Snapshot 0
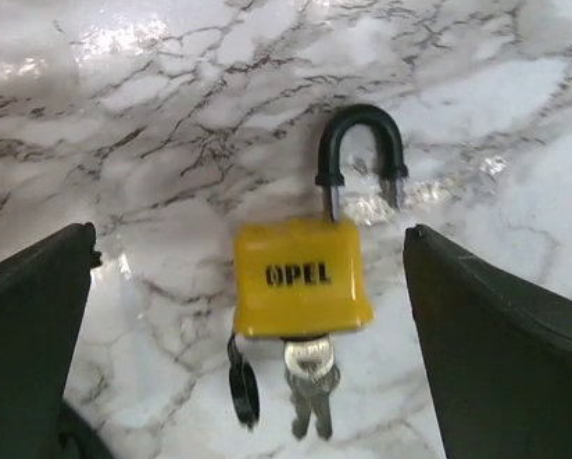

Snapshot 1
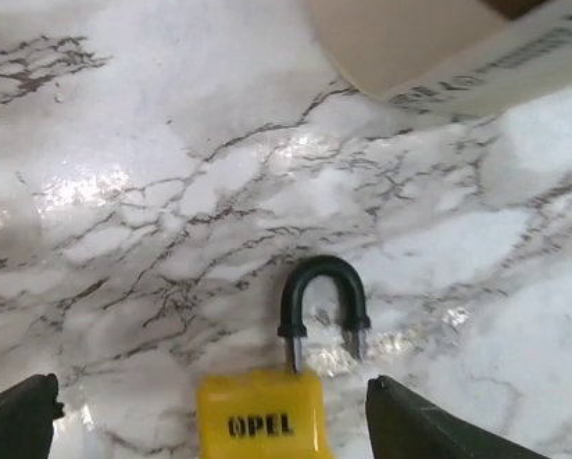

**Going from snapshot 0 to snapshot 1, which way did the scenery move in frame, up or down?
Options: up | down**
down

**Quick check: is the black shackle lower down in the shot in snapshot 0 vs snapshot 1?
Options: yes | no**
no

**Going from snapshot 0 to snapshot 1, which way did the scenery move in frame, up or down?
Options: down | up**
down

